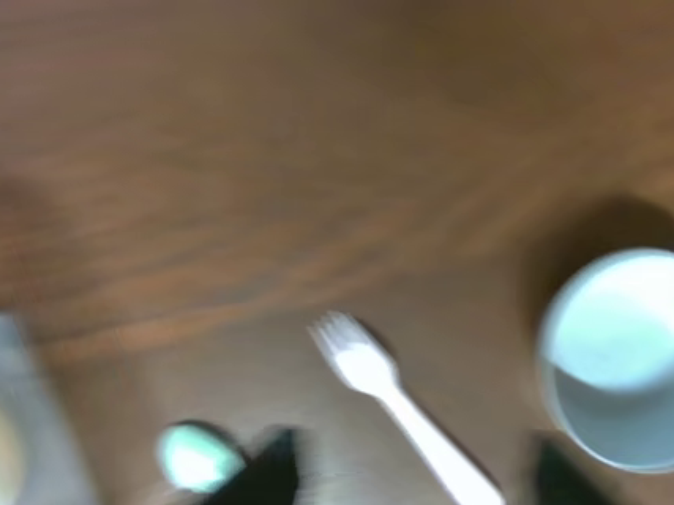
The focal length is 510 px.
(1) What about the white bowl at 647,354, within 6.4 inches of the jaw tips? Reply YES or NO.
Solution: NO
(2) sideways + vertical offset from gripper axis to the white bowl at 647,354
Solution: right by 5.9 inches, then down by 4.1 inches
